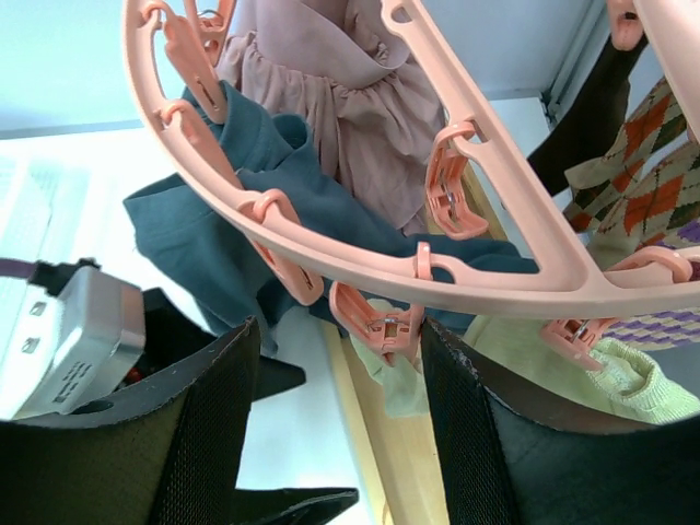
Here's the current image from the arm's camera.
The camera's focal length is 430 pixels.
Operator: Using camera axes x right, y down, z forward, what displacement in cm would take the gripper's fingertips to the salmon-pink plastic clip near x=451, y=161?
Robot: [4.1, -5.9, 0.8]
